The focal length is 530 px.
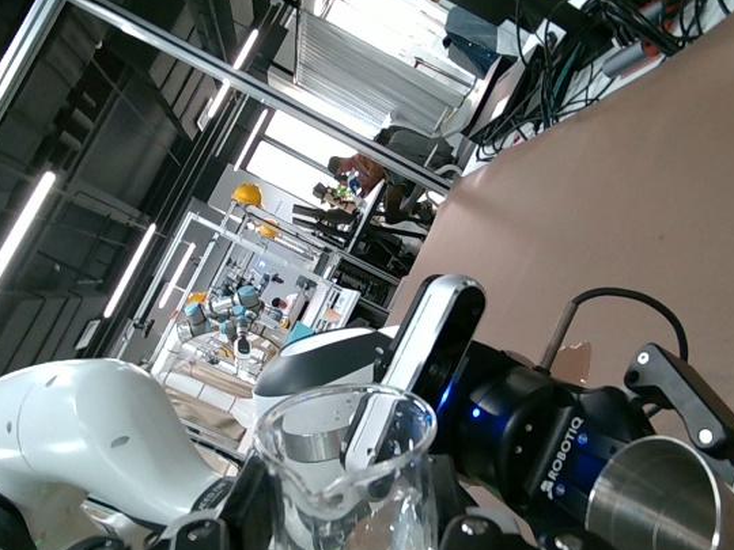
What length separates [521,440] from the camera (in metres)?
0.271

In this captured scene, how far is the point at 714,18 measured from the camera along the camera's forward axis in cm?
61.0

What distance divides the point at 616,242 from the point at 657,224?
0.058 m

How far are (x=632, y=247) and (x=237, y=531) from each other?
519 mm

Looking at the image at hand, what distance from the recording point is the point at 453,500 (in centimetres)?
12.8

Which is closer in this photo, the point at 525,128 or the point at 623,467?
the point at 623,467

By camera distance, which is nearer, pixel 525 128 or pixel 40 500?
pixel 40 500

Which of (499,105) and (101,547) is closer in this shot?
(101,547)

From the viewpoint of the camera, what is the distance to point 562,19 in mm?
901

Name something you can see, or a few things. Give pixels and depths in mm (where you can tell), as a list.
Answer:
- steel cup (658,511): 171 mm
- beaker (350,496)

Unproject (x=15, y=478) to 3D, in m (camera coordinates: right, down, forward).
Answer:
(-0.281, 0.164, 0.425)

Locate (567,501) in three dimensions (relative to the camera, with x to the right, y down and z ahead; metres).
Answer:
(0.102, 0.115, 0.259)

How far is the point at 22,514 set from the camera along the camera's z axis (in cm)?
43.3

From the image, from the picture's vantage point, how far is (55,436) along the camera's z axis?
1.289 ft

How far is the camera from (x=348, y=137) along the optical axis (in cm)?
146.9

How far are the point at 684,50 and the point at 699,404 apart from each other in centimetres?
57.0

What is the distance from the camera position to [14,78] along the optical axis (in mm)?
1331
